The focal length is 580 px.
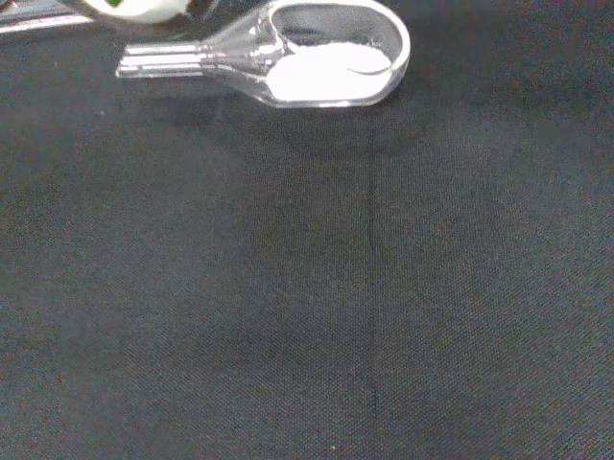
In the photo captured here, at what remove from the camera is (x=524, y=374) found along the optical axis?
15.6 centimetres

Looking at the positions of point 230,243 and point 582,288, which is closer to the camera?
point 582,288

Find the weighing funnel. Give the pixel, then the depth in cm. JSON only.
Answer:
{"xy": [321, 57], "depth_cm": 20.7}

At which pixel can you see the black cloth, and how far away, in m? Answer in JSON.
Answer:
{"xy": [308, 287], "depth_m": 0.178}

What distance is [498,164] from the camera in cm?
18.6

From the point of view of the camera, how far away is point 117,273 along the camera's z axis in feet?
0.628

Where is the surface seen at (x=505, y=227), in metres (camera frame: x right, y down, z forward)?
(0.058, -0.001, 0.176)

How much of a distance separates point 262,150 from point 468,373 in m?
0.100

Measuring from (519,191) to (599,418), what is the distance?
6.8cm

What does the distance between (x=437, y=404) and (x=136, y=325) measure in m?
0.093

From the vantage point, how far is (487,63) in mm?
205

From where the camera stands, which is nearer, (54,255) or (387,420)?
(387,420)

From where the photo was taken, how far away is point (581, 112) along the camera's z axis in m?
0.190

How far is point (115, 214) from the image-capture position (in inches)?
7.97

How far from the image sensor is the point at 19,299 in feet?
0.635

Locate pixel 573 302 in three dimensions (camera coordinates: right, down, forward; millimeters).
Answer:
(73, 20, 163)

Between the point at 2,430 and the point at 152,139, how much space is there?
0.106 metres

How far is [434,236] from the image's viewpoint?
0.179m

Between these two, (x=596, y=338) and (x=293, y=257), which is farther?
(x=293, y=257)
